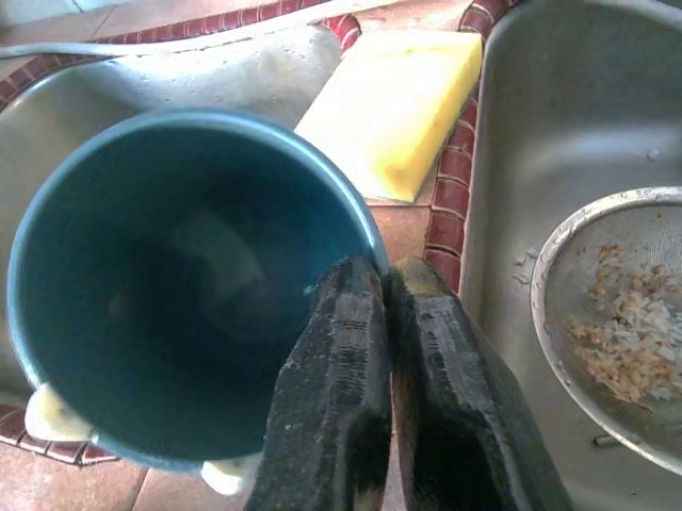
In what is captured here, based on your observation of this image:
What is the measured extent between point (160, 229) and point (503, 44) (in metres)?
0.26

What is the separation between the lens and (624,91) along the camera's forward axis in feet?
1.05

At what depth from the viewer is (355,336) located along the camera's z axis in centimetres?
6.7

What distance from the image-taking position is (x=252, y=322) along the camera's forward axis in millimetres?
161

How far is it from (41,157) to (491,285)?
1.628ft

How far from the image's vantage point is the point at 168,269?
0.492 feet

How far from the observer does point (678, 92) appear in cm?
31.3

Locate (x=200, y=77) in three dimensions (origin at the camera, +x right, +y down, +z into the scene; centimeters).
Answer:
(-13.7, -17.0, 41.4)

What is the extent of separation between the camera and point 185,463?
3.69 inches

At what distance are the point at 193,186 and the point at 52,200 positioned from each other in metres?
0.04

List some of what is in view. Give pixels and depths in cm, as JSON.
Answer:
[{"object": "strainer", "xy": [614, 318], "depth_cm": 29.3}]

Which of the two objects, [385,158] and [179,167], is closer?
[179,167]

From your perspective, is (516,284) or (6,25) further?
(6,25)

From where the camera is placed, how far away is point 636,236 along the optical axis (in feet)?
0.97

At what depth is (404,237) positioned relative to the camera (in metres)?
0.20

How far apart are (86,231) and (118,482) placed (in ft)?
0.42

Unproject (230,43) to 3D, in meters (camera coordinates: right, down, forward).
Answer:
(-0.097, -0.182, 0.370)
